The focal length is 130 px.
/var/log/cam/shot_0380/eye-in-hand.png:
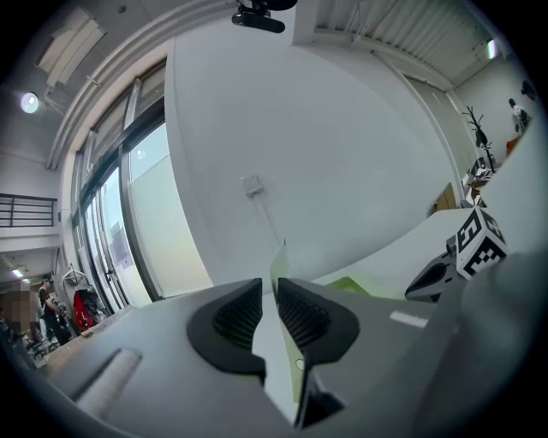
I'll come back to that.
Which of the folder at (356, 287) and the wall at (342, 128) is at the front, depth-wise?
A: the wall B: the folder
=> B: the folder
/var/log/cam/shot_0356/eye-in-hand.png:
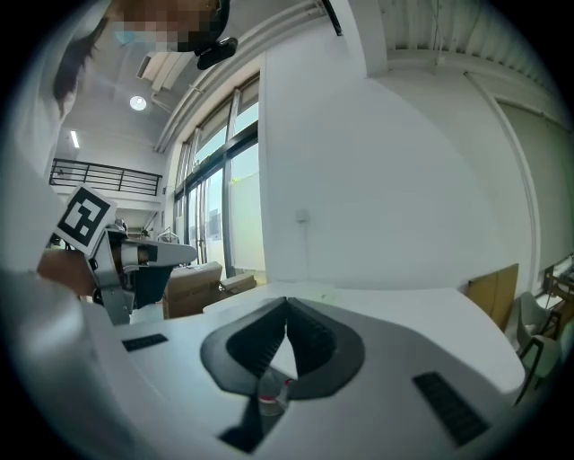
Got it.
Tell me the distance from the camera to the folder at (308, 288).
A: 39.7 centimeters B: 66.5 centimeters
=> B: 66.5 centimeters
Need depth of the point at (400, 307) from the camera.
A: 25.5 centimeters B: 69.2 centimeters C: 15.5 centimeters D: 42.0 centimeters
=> D: 42.0 centimeters
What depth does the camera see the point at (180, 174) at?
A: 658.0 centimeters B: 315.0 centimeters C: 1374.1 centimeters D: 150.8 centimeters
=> B: 315.0 centimeters
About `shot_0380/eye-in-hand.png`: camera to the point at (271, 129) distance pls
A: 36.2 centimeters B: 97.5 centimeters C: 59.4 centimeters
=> C: 59.4 centimeters
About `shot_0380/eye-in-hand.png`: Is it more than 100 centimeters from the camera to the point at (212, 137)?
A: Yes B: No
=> B: No
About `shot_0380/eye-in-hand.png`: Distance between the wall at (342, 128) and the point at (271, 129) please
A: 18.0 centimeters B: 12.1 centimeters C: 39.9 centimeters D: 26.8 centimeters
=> C: 39.9 centimeters
